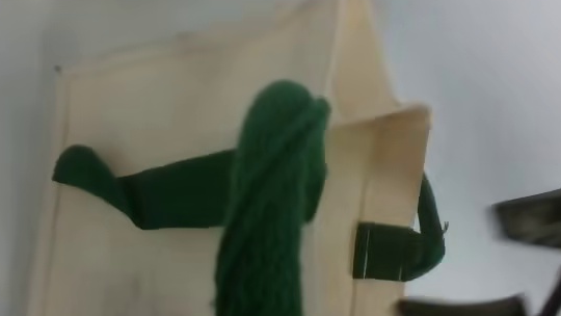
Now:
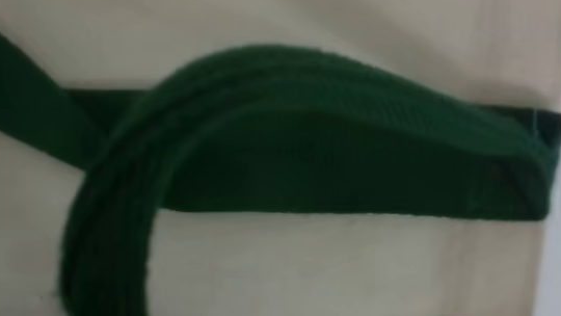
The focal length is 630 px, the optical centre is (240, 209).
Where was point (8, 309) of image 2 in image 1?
[146, 311]
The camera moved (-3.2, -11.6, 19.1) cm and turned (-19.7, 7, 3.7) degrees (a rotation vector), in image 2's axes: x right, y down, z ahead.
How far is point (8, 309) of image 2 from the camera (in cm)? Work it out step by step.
In image 1: (146, 311)
Lens distortion: small
Corrected for the turn = (146, 311) rotated by (19.7, -7, -3.7) degrees = (64, 101)
Disparity in y = 101 - 309 = -208 px
Pixels from centre = 101 - 209 = -108 px
Depth = (focal length * move down - pixels from centre * move ahead) / disparity = (630 * (-11.6) - (-108) * 19.1) / (-208) = (-7308 - (-2062.8)) / (-208) = -5245.2 / (-208) = 25.2 cm
